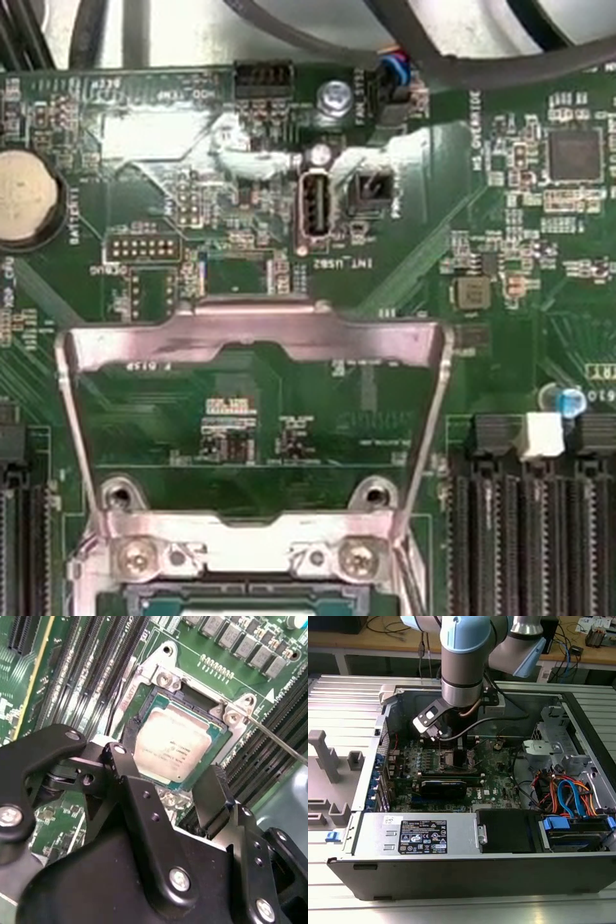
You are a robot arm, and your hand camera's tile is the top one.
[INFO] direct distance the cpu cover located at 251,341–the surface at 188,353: 1.4 centimetres.
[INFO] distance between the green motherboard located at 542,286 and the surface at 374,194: 4.3 centimetres.
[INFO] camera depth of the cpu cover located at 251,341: 17.0 centimetres.
